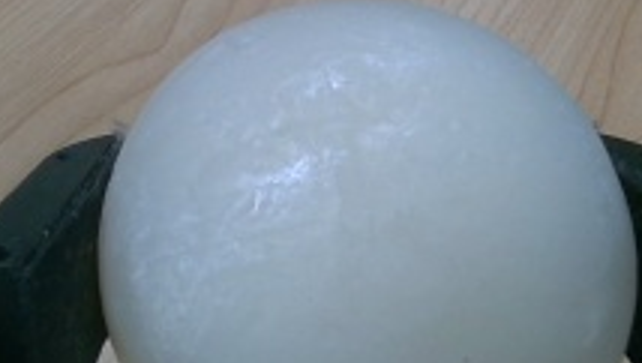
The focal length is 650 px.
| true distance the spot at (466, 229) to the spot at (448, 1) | 6 inches |
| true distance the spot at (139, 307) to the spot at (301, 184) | 1 inch |
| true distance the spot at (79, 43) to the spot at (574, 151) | 6 inches |
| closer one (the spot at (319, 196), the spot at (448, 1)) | the spot at (319, 196) |
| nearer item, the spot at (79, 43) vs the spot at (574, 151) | the spot at (574, 151) |
